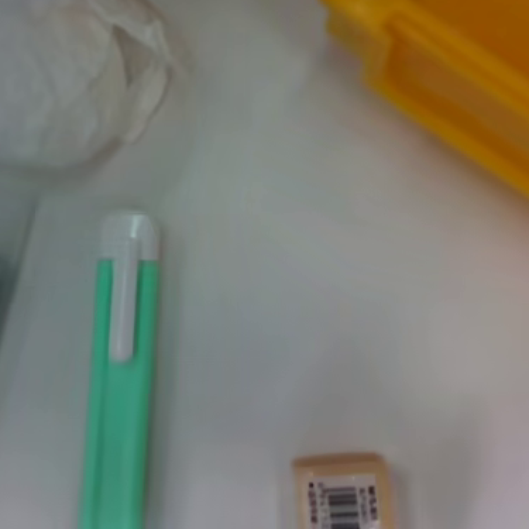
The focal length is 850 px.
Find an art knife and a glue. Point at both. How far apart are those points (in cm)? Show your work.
Art knife: pixel (120, 416), depth: about 21.0 cm
Glue: pixel (119, 374), depth: about 21.1 cm
Offset across the image: about 1.0 cm
Depth offset = 21.1 - 21.0 = 0.1 cm
Distance = sqrt(offset across the image^2 + depth offset^2) = sqrt(1.0^2 + 0.1^2) = 1.0 cm
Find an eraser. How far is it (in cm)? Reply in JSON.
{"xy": [342, 493], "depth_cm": 20.4}
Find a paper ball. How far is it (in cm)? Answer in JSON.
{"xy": [51, 64], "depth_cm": 20.6}
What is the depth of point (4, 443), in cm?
21.8
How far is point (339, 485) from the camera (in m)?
0.205
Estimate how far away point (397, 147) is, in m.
0.224
